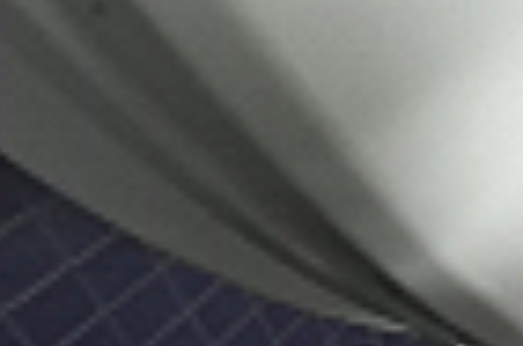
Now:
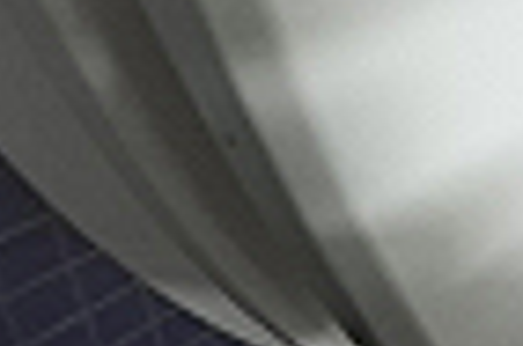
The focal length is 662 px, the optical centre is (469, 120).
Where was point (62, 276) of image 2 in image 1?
[157, 279]
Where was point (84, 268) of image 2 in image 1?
[176, 268]
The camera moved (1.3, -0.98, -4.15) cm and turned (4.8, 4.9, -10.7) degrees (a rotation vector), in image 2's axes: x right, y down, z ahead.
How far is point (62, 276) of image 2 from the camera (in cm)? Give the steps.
Match in image 1: (157, 279)
Lens distortion: small
Corrected for the turn = (157, 279) rotated by (-4.8, -4.9, 10.7) degrees = (46, 277)
Shift in x = 46 − 62 = -16 px
Pixels from centre = 46 − 469 = -423 px
Depth = (focal length × move right − pixels from centre × move ahead) / shift = (662 × 1.3 − (-423) × (-4.15)) / (-16) = (860.6 − 1755.45) / (-16) = -894.85 / (-16) = 55.9 cm
